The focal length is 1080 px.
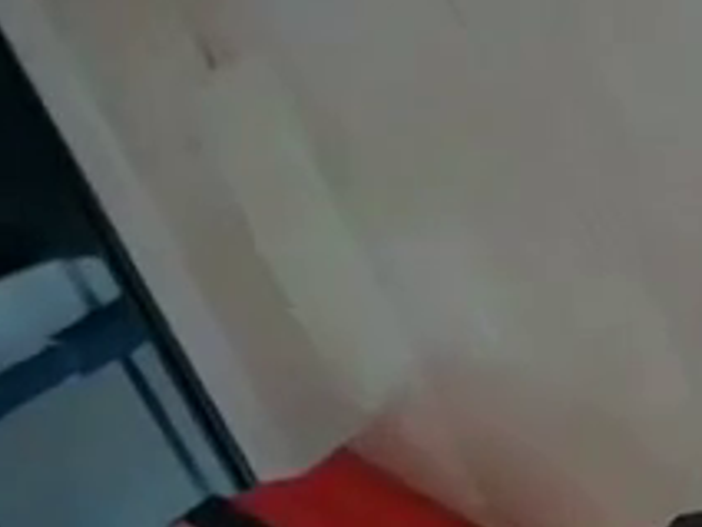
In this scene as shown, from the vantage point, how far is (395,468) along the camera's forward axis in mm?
320

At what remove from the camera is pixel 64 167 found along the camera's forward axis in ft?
1.27

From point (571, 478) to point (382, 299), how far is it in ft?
0.22

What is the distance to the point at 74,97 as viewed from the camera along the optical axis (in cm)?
35.9

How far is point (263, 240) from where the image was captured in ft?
1.04

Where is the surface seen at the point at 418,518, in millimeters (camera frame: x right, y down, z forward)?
(19, 72, 304)

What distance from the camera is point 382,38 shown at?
0.801 feet

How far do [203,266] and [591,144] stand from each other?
16.6cm

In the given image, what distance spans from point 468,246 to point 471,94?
1.51 inches

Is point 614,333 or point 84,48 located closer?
point 614,333

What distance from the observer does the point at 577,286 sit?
23.2 centimetres

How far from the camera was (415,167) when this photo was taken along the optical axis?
0.25 metres

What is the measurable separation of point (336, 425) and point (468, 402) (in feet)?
0.22

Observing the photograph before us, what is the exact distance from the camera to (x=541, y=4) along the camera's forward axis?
0.21m

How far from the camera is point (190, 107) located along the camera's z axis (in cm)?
31.4

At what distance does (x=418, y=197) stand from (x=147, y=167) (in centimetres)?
11.5

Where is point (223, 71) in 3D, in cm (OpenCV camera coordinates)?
(-3.0, -4.8, 29.5)

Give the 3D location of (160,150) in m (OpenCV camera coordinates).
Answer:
(-0.051, -0.031, 0.336)

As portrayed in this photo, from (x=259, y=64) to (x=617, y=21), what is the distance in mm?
111
